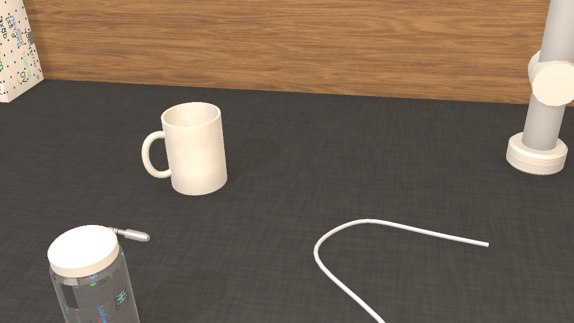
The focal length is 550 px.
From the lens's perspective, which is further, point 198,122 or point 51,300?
point 198,122

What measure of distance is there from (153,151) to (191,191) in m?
0.16

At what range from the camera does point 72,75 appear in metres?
1.21

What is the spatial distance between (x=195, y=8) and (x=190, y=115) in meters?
0.34

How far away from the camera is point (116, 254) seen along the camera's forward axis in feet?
1.69

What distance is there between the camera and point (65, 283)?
0.50 meters

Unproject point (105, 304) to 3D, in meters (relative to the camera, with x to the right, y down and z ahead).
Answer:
(-0.170, 0.134, 0.516)

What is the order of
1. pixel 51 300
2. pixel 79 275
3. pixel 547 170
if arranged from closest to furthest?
pixel 79 275
pixel 51 300
pixel 547 170

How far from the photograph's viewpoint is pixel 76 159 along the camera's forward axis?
2.988 ft

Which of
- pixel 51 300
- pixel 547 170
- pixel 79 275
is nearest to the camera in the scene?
pixel 79 275

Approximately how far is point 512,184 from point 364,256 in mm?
280

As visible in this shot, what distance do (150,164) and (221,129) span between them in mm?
114

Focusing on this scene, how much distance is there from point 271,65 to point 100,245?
0.67 meters

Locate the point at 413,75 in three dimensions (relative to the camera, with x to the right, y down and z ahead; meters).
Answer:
(0.243, -0.165, 1.056)

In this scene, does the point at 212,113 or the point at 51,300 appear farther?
the point at 212,113

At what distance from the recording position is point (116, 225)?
0.75m

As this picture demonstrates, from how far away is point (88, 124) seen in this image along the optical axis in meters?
1.02

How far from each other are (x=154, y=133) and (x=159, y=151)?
0.514 ft

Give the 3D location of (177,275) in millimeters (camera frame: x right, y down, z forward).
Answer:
(-132, 137, 663)

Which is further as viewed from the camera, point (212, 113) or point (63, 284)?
point (212, 113)

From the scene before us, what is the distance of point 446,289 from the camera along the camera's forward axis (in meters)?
0.63

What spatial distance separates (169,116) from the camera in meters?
0.81

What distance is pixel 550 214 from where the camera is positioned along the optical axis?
744 millimetres
